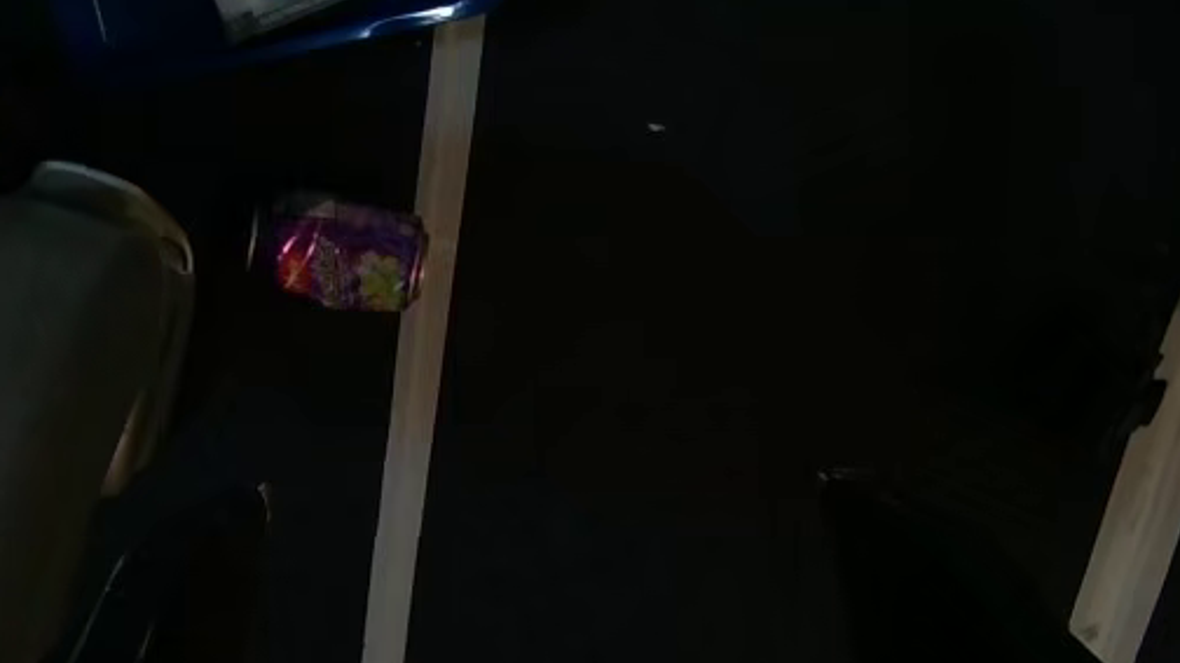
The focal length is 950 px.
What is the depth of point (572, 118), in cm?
53.7
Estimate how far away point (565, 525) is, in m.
0.602
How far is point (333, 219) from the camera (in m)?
0.494
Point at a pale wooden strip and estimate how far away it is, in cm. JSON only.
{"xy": [410, 422], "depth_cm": 56.7}
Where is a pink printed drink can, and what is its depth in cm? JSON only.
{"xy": [340, 251], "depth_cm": 49.3}
